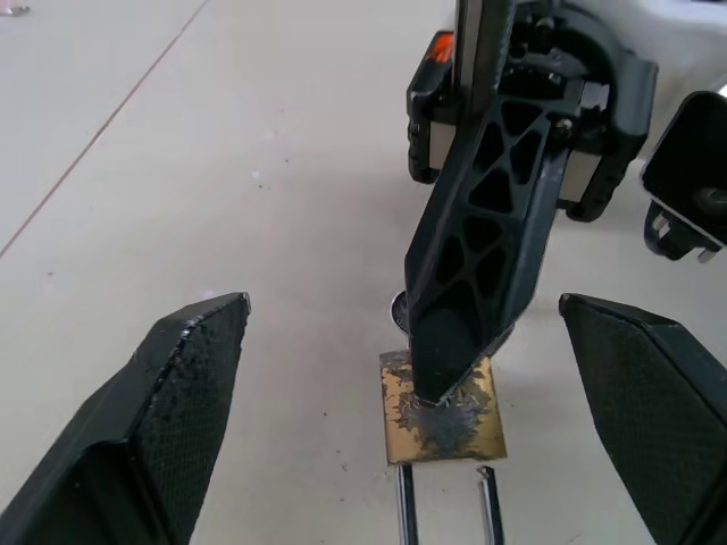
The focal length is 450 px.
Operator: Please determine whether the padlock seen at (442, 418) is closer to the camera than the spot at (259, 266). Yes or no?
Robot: Yes.
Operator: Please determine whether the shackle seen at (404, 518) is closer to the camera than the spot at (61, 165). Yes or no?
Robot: Yes.
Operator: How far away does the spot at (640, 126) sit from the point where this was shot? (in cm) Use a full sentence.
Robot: Seen from the camera, the spot at (640, 126) lies at a depth of 10.3 cm.
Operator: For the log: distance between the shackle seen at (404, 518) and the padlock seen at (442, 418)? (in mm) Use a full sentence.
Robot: A string stretched from the shackle seen at (404, 518) to the padlock seen at (442, 418) would measure 26 mm.
